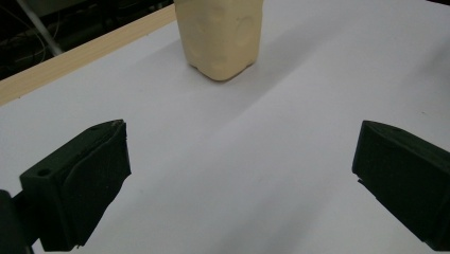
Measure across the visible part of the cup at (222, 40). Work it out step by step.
True size ~ 9.6 cm
Opposite edges: (182, 40), (259, 40)
Size in pixels = 259 - 182 = 77 px
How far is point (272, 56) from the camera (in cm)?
32.8
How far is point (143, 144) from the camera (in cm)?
24.4
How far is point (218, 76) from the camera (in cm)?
28.6
